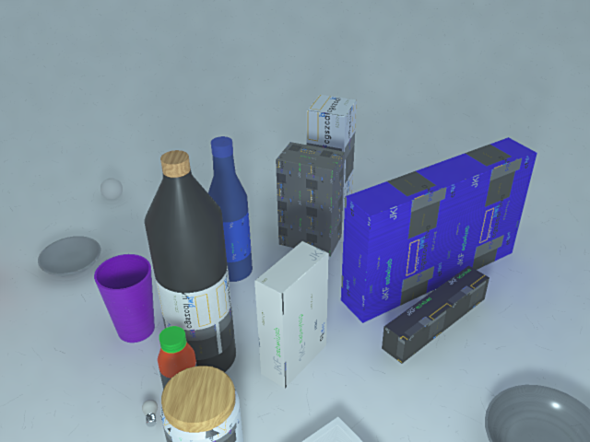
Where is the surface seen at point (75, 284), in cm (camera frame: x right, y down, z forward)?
(-34.2, 10.0, 96.5)

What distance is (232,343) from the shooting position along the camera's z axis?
81.8 centimetres

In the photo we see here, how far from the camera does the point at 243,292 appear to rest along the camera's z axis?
3.104 feet

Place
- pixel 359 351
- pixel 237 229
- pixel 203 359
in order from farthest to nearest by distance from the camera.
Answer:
pixel 237 229 > pixel 359 351 > pixel 203 359

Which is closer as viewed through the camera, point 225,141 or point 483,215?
point 225,141

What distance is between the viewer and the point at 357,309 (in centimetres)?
89.1

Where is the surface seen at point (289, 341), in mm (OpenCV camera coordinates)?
(-6, 147, 760)

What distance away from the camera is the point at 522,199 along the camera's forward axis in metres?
0.94

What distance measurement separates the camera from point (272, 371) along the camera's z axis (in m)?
0.80

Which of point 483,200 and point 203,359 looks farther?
point 483,200

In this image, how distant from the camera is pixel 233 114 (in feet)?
4.69

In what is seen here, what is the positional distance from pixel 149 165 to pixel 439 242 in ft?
2.08

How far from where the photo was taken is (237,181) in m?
0.89

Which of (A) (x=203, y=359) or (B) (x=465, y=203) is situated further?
(B) (x=465, y=203)

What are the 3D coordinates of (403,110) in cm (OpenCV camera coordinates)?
(25.1, -25.7, 143.8)

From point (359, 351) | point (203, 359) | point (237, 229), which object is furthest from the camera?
point (237, 229)

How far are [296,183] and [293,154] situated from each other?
0.149 ft

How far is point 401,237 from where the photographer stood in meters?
0.83

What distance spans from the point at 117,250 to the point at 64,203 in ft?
0.63

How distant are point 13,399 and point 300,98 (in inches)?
37.60

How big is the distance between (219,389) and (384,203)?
32.4cm

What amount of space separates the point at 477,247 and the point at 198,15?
1.41m

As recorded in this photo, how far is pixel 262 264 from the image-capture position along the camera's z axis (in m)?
1.00
